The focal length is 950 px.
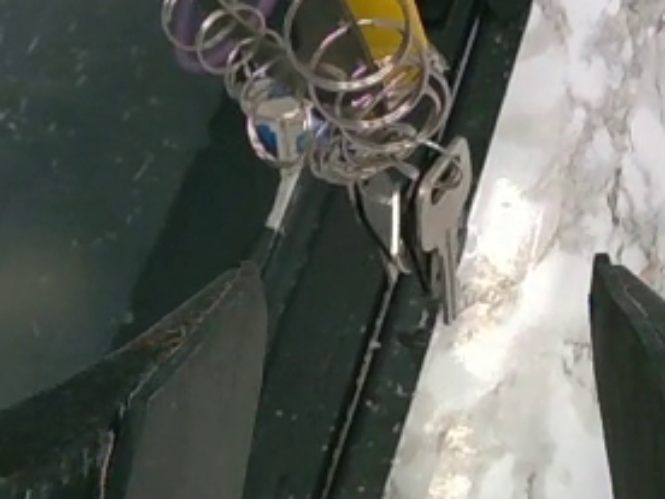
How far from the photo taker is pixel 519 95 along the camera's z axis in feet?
1.57

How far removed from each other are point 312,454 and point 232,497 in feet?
1.01

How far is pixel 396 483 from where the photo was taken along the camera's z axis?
0.42 m

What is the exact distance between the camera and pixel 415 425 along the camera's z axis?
0.43 meters

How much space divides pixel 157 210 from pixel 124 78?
3.72 inches

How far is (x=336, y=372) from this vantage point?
1.476 feet

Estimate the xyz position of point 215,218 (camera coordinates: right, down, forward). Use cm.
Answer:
(-5.9, -1.7, 50.0)

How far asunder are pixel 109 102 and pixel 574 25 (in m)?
0.27

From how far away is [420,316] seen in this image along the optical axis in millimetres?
450

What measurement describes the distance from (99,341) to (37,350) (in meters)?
0.03

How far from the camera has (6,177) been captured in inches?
21.76

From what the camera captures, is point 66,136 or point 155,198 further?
point 66,136

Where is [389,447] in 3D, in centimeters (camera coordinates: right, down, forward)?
(2.6, 8.7, 43.0)

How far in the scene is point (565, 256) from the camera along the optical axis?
1.435 ft

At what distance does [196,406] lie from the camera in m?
0.12

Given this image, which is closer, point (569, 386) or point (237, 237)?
point (569, 386)

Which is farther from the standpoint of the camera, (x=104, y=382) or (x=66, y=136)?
(x=66, y=136)
